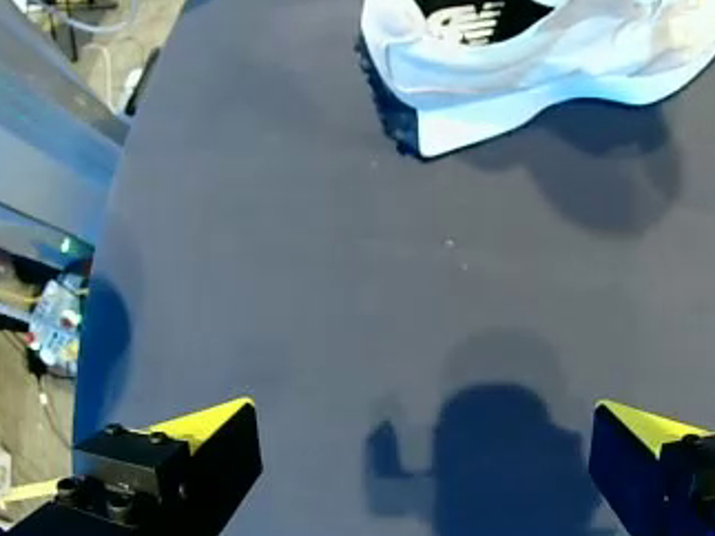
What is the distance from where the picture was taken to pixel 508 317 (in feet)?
0.859

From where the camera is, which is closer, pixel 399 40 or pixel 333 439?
pixel 399 40

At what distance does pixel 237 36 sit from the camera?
38.4 cm

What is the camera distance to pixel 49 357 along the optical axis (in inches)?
36.24

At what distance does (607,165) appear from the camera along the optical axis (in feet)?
0.854

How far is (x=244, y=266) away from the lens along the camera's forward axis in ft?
1.063

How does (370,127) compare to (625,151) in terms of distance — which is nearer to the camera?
(625,151)

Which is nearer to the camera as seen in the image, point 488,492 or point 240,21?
point 488,492

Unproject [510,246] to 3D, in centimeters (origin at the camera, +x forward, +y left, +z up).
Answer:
(27.0, -9.2, 1.2)

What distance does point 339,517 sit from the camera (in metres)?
0.267

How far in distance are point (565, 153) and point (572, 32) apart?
0.087 m

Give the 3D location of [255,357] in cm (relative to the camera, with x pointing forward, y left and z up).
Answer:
(30.6, 7.0, -6.0)

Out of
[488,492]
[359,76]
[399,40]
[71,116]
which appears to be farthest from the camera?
[71,116]

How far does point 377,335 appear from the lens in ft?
0.933

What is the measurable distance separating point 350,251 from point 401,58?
0.128m

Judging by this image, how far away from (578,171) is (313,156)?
0.601 feet

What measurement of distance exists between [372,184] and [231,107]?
15.1cm

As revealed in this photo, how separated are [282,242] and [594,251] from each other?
0.204m

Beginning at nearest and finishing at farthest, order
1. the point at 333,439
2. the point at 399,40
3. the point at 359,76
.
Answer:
1. the point at 399,40
2. the point at 333,439
3. the point at 359,76

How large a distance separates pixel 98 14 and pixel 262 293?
2.392 m

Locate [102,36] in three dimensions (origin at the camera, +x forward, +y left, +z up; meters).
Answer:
(1.777, 1.254, 1.049)

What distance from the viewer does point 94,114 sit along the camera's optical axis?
2.168 ft

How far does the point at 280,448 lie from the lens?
28.8 centimetres
